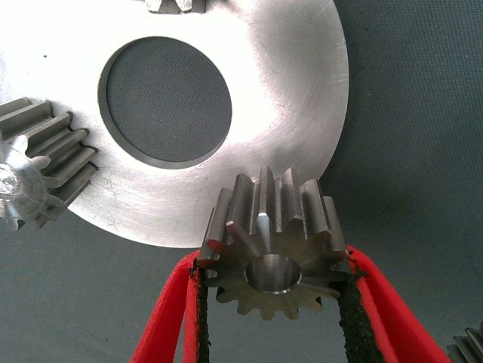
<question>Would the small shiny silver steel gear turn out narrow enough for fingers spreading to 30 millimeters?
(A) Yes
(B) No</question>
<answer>(B) No</answer>
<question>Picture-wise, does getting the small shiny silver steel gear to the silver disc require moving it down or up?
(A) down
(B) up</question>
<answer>(B) up</answer>
